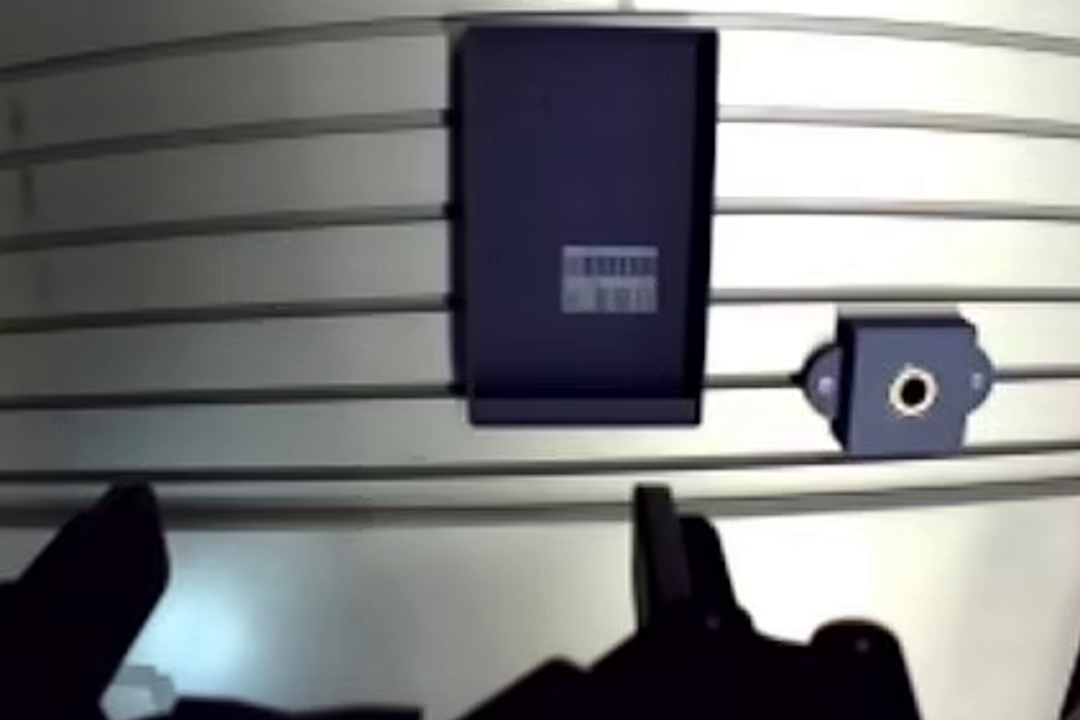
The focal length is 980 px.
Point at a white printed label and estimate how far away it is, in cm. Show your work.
Position in the image: (608, 274)
Endpoints: (562, 279), (657, 279)
Span in pixels = 657 − 562 = 95 px
True span ≈ 5.0 cm
Distance = focal length × true span ÷ span in pixels = 980 × 5.0 ÷ 95 = 51.6 cm
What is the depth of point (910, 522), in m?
0.576
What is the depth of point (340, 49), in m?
0.476
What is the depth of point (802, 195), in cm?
51.2
